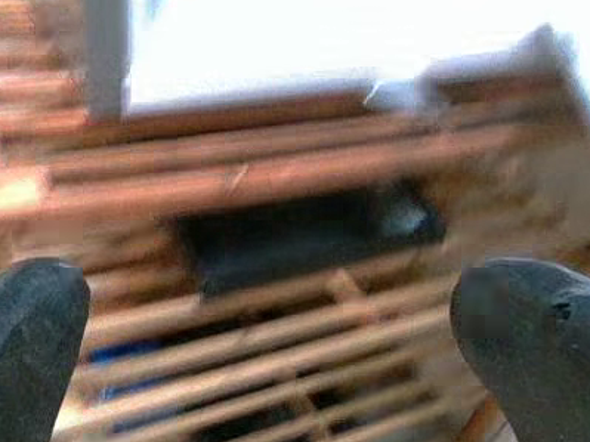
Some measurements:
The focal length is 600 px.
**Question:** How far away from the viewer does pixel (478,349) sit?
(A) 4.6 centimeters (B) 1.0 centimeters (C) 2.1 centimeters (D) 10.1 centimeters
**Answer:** (D) 10.1 centimeters

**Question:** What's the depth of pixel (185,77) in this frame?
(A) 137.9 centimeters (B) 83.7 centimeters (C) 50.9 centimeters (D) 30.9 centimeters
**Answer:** (D) 30.9 centimeters

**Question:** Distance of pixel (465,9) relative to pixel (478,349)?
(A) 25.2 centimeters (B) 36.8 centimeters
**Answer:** (B) 36.8 centimeters

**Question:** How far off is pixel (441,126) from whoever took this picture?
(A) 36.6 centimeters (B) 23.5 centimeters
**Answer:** (A) 36.6 centimeters

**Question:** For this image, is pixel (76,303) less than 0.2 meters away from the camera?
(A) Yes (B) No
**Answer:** (A) Yes

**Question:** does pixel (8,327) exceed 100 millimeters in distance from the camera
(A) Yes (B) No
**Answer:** (B) No

